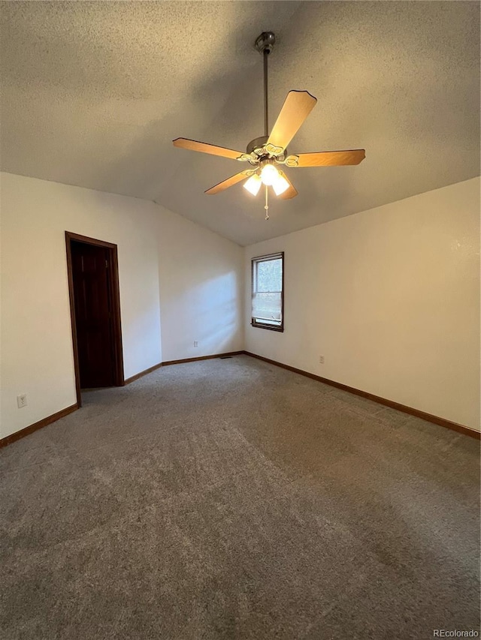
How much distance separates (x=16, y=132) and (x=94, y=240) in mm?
1320

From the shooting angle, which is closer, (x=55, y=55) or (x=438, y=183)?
(x=55, y=55)

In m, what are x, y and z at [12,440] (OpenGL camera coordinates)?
(-2.06, -1.09, -2.43)

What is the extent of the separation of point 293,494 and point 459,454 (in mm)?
1513

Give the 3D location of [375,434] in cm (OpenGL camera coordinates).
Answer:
(127, -108, -254)

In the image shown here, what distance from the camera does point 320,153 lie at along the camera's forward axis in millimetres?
1637

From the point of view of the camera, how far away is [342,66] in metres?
1.75

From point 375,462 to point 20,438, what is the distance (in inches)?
123

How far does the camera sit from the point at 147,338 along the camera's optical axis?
4.45 meters

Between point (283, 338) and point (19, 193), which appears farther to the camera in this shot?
point (283, 338)

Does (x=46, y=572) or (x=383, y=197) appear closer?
(x=46, y=572)

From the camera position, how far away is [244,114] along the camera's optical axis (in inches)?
92.5

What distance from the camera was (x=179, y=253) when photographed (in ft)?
16.1

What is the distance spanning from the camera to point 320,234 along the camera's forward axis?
383cm

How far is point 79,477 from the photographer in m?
1.96

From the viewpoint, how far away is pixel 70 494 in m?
1.80

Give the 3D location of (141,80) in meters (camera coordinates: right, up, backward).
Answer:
(-0.69, 1.68, -1.88)

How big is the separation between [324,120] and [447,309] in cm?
205

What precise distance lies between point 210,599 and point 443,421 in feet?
8.51

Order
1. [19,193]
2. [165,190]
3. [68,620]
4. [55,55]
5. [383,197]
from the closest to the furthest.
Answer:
[68,620] < [55,55] < [19,193] < [383,197] < [165,190]

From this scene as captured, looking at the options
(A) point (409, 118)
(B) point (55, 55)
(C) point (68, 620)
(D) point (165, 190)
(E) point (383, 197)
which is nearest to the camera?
(C) point (68, 620)

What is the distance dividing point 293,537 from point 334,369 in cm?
255

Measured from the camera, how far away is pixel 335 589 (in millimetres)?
1225
